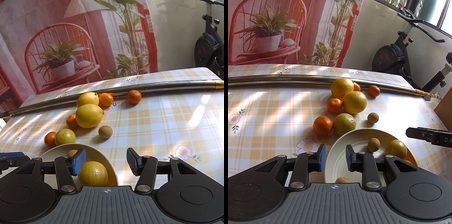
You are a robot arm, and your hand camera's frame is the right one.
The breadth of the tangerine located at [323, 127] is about 3.7 cm.
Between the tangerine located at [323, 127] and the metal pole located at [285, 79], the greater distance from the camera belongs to the metal pole.
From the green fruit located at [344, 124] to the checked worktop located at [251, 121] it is 19.3 cm.
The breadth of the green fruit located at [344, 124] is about 4.7 cm.
